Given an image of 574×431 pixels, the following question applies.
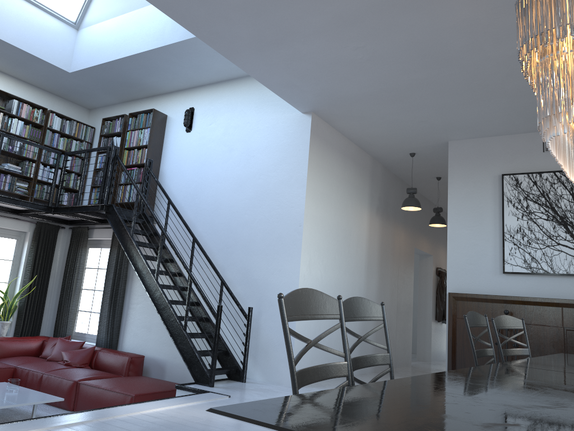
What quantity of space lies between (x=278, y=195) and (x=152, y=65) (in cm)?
262

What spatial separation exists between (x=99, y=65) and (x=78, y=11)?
3.22 ft

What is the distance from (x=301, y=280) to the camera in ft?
19.4

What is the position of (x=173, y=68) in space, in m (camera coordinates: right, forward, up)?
(-1.60, 6.99, 1.79)

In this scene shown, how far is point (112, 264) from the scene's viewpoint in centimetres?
747

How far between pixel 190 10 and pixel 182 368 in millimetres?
4457

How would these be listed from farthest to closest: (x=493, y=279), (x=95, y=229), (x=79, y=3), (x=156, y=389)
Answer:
(x=95, y=229) → (x=79, y=3) → (x=493, y=279) → (x=156, y=389)

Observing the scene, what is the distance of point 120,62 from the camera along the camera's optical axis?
696 cm

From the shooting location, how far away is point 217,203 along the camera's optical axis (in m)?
6.81

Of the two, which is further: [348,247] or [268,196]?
[348,247]

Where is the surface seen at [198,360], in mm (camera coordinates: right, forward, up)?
(-945, 5316, -1764)

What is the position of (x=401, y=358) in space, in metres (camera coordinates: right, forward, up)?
(2.01, 8.69, -2.84)

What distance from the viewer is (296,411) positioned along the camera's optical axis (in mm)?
956

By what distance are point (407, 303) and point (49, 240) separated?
625 cm

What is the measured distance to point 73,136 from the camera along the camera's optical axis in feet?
27.1

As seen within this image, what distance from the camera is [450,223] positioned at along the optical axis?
6.68 m

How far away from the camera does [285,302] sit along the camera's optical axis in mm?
1470

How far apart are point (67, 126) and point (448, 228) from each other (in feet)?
20.4

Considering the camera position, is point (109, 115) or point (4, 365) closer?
point (4, 365)

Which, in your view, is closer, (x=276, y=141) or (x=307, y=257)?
(x=307, y=257)

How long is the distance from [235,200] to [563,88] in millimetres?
4941

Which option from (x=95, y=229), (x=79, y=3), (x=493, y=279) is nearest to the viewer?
(x=493, y=279)

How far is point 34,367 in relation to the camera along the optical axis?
21.1 feet
